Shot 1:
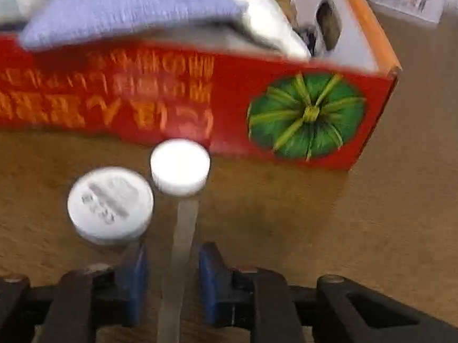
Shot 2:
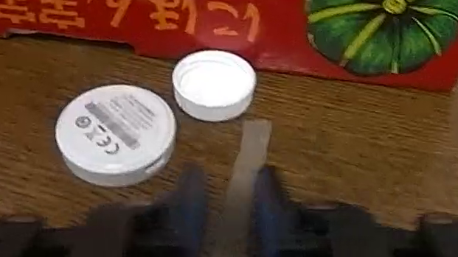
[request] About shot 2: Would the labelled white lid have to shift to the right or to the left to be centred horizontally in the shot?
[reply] right
